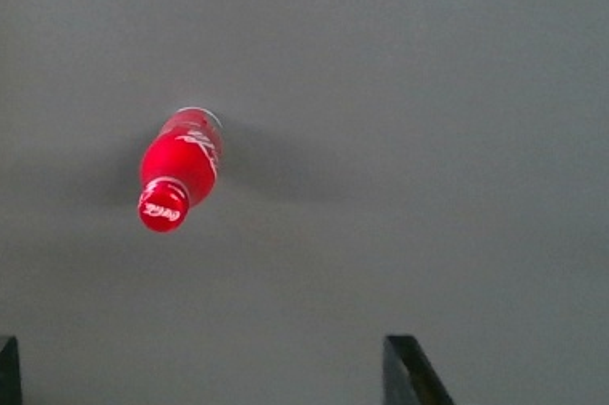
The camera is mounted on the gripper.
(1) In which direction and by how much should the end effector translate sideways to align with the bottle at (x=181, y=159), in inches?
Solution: left by 1.0
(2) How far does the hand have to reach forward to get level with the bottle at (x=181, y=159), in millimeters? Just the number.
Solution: 247
